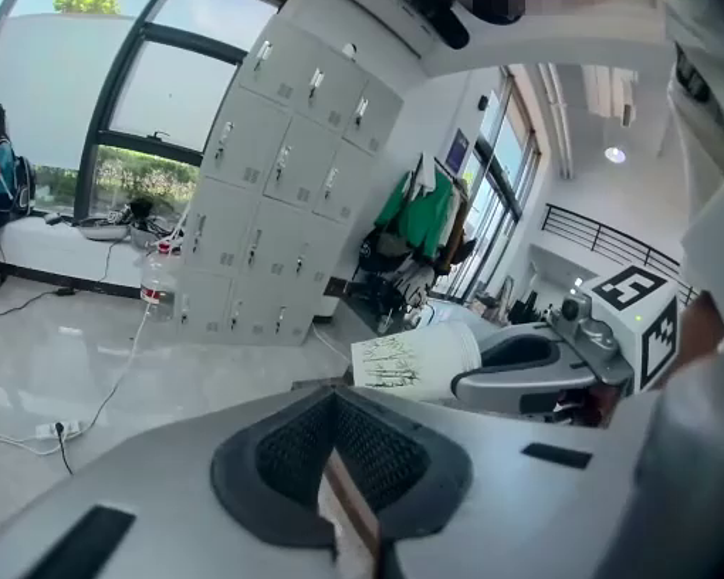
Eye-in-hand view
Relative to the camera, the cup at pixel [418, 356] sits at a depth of 0.17 metres.
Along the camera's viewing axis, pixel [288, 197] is 1.03 metres out.
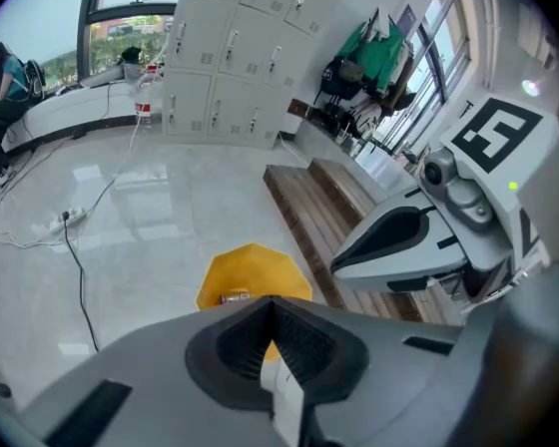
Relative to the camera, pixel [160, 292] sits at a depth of 0.40 metres.
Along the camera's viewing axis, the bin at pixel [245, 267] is 0.42 metres out.
